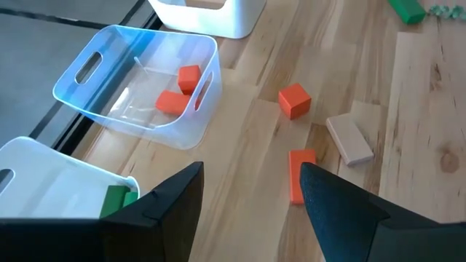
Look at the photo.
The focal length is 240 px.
1. Compared with panning left, does panning the camera right carry more or less chance of the green bar block at pixel (410, 10) blocking the middle of the view?
A) more
B) less
A
2. After rotating the photo 90 degrees counterclockwise, is the red block at pixel (293, 97) higher or lower than the green bar block at pixel (410, 10)?
A) lower
B) higher
A
3. Imagine wiping the image blank with a sideways stroke beginning at the left border. Does the pale wooden rectangular block at pixel (354, 150) vanish ahead of the centre point?
A) yes
B) no
B
4. Suppose the gripper grabbed at its current spot and missed the red block at pixel (293, 97); from the camera's view, was the miss to the left or right of the red block at pixel (293, 97)?
A) right
B) left
B
